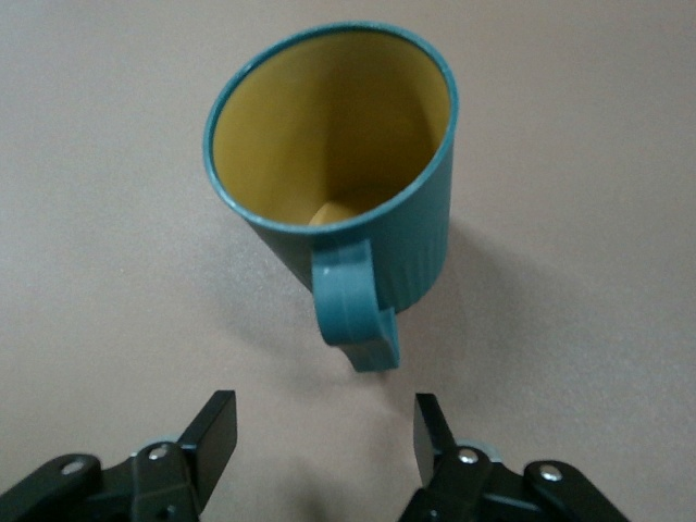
### Which is closer to where the photo was taken from, the spot at <212, 266> or the spot at <75, 484>? Answer in a sentence.
Between the spot at <212, 266> and the spot at <75, 484>, the one that comes first in depth is the spot at <75, 484>.

### does the camera sit more than 9 cm from the spot at <326, 174>
Yes

### Tell me: the spot at <332, 58> or the spot at <22, 60>, which is nearer the camera? Answer in a sentence.
Of the spot at <332, 58> and the spot at <22, 60>, the shallower in depth is the spot at <332, 58>.

### i need the depth for the spot at <322, 496>
A rough figure will do. Answer in a sentence.
From where the picture was taken, the spot at <322, 496> is about 17 cm away.

### From this vantage point, how far off is the spot at <455, 506>? A rough figure will do. Answer in a sentence.
Along the camera's viewing axis, the spot at <455, 506> is 9 cm out.

